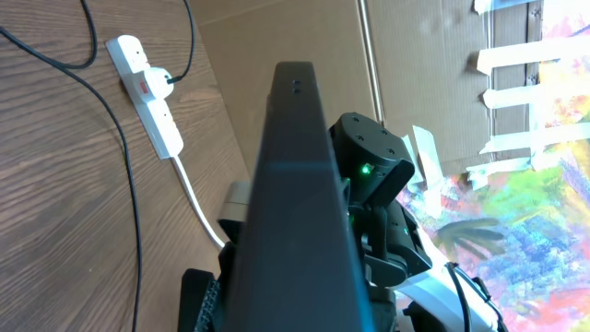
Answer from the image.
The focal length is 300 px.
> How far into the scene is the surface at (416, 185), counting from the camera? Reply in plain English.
It's 1.001 m away.
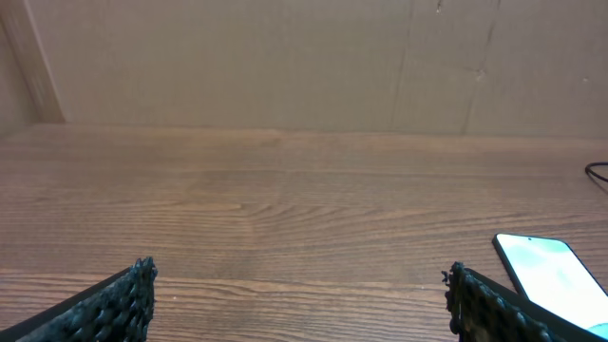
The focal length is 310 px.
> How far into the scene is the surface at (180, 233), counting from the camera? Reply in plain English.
It's 0.357 m away.
